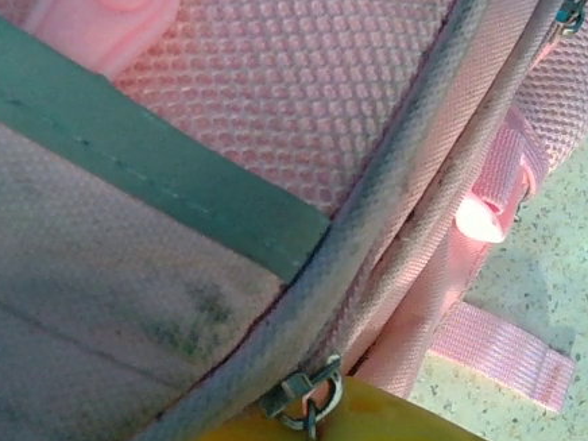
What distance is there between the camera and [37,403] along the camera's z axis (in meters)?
0.072

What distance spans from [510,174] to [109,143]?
4.64 inches

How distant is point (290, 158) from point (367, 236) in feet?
0.052

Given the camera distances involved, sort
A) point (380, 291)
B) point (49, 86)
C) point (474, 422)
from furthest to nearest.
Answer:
1. point (474, 422)
2. point (380, 291)
3. point (49, 86)

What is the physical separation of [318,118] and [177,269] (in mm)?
30

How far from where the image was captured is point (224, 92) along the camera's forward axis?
0.076m

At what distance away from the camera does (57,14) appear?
7.1cm

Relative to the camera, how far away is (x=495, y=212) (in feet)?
0.489

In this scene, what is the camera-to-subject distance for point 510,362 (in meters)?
0.233

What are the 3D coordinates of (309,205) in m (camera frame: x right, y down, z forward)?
(0.002, -0.002, 0.075)

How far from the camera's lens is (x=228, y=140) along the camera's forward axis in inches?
2.95

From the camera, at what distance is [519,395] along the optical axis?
0.235m

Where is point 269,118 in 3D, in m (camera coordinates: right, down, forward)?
(-0.004, -0.015, 0.076)

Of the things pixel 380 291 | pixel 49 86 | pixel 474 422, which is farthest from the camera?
pixel 474 422

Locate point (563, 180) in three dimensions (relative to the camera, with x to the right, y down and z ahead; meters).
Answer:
(0.130, -0.020, 0.249)

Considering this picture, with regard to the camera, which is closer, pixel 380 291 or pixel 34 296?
pixel 34 296

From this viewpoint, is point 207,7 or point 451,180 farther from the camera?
point 451,180

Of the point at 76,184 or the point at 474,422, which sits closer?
the point at 76,184

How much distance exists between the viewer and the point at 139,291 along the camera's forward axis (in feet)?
0.239

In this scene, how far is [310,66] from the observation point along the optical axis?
0.257 feet

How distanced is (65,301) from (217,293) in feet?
0.069

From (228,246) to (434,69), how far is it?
0.140 ft
